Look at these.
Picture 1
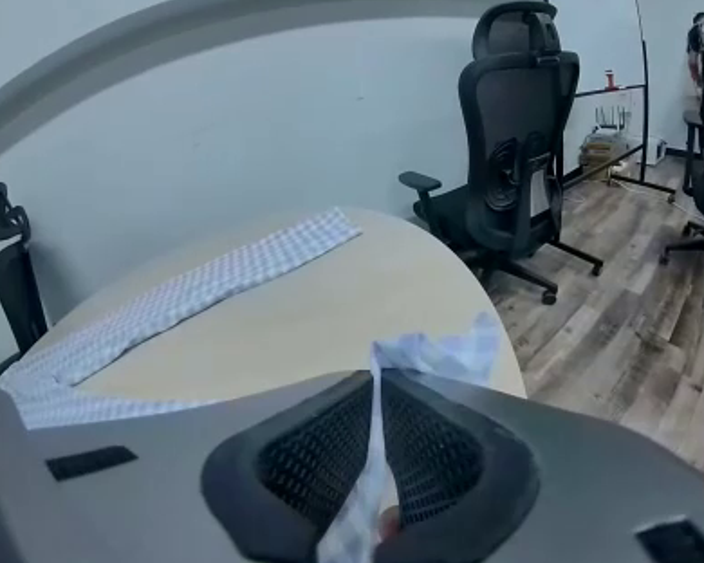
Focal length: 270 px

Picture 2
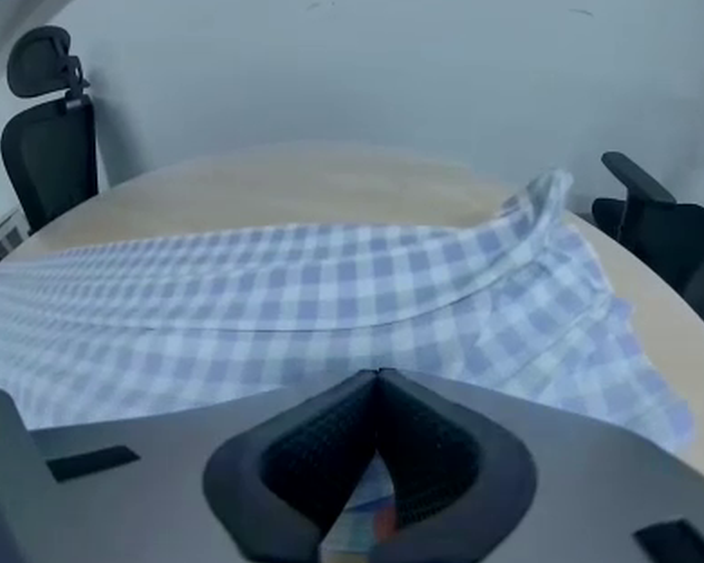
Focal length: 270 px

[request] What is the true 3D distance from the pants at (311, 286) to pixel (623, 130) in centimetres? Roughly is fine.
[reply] 102 centimetres
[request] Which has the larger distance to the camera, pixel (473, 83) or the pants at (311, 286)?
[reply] Pixel (473, 83)
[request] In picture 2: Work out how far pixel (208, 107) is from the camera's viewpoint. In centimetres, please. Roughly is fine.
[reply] 64 centimetres
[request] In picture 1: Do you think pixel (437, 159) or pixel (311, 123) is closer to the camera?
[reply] Pixel (311, 123)
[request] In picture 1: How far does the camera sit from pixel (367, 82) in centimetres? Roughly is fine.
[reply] 98 centimetres
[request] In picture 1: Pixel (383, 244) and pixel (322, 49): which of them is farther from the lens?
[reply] Pixel (322, 49)
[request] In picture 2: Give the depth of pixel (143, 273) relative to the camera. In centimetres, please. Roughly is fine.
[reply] 21 centimetres
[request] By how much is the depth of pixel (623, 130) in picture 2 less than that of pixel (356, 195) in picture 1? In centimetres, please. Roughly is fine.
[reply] 68 centimetres
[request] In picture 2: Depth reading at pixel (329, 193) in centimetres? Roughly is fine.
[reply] 25 centimetres
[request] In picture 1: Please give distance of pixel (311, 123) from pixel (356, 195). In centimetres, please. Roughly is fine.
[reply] 38 centimetres
